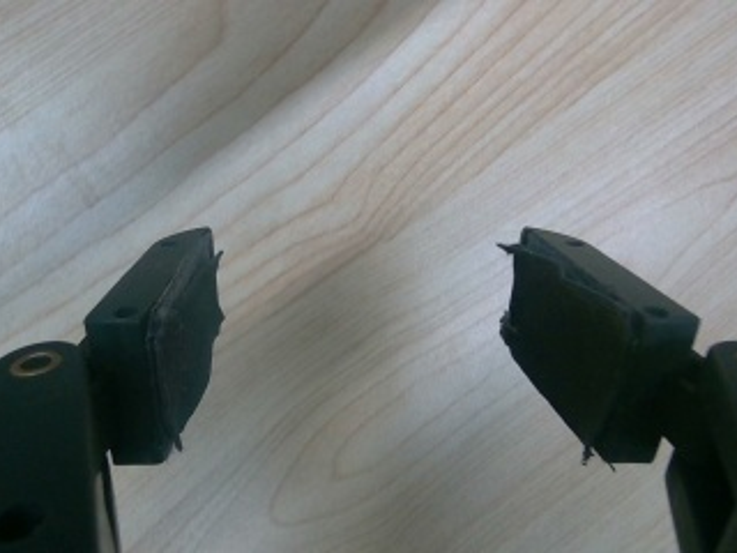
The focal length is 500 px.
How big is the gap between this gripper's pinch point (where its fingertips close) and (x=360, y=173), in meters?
0.04

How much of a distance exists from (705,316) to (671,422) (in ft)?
0.33

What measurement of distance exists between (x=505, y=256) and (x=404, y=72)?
0.06 metres

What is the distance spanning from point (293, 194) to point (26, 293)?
0.08 m

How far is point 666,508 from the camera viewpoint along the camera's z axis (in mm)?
157

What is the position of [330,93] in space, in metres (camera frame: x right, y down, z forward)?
(-0.011, -0.052, 0.142)

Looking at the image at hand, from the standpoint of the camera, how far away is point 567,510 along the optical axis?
153mm

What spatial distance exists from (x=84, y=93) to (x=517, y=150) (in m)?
0.12

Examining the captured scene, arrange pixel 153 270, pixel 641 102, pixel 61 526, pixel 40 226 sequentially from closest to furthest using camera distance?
pixel 61 526
pixel 153 270
pixel 40 226
pixel 641 102

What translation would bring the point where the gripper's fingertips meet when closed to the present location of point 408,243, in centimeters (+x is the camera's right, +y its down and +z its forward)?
(1.5, -0.5, 3.8)

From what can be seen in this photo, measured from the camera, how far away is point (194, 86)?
5.39 inches

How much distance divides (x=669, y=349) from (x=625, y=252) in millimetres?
87

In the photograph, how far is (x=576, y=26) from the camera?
152 mm

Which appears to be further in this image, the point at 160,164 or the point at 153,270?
the point at 160,164

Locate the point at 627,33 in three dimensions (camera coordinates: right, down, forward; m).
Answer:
(0.077, -0.072, 0.154)

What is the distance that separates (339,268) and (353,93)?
0.165 feet

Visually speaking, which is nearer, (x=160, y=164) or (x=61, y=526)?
(x=61, y=526)

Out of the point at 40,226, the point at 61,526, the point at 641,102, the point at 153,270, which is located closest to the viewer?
the point at 61,526

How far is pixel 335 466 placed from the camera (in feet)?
0.47

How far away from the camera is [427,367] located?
0.15 m

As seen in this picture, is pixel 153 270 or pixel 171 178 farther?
pixel 171 178

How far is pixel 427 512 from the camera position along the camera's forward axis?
0.15 meters

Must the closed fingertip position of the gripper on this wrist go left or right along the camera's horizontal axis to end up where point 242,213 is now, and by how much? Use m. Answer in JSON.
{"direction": "left", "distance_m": 0.032}

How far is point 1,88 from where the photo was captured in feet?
0.42

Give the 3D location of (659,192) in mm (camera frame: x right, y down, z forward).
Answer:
(87, -25, 156)

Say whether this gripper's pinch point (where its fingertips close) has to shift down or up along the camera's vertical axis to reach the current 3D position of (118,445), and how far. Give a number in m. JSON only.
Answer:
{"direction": "down", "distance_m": 0.031}

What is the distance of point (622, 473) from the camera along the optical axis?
6.10 inches
